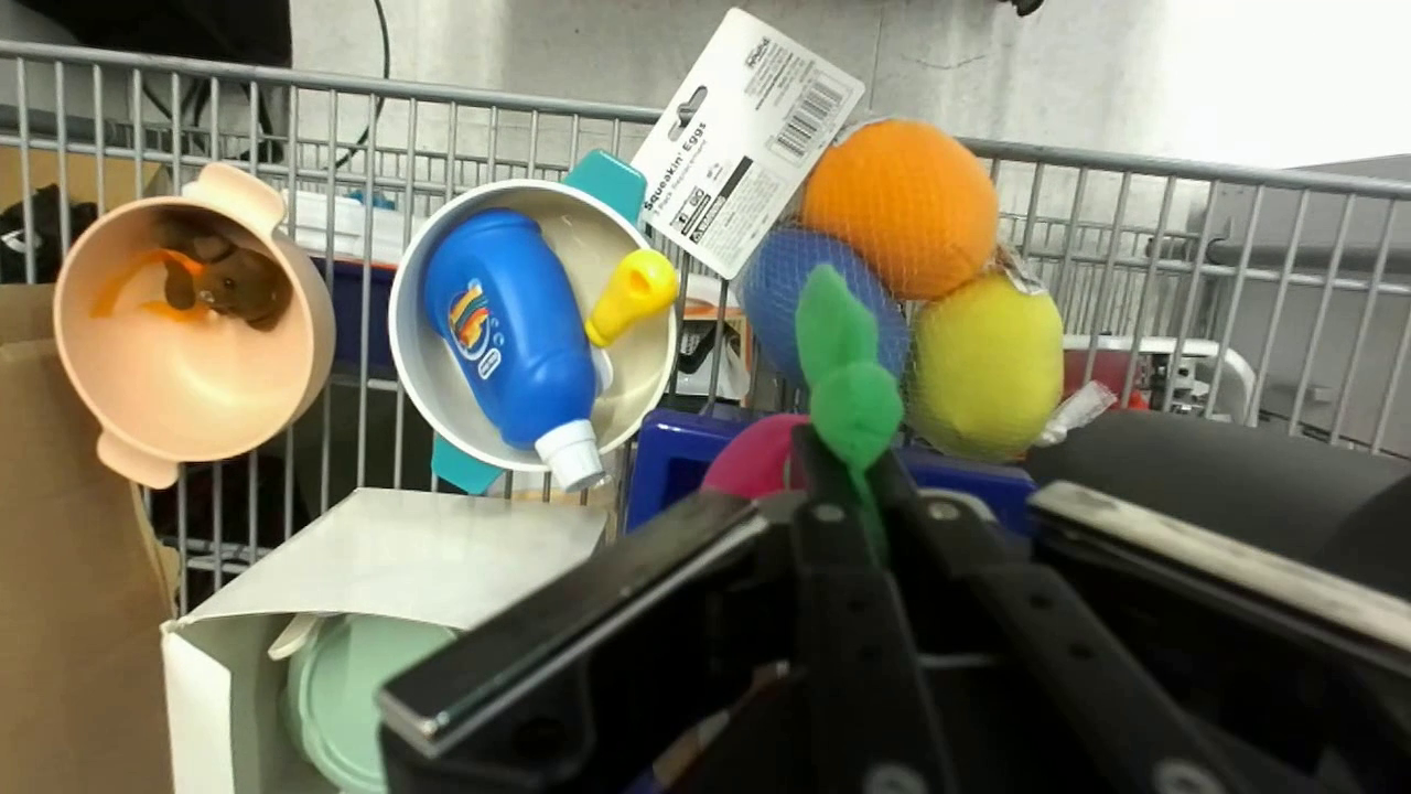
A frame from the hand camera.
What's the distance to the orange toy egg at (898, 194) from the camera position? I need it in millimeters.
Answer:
Roughly 331 millimeters.
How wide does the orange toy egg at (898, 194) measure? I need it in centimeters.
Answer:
About 8.0 centimeters.
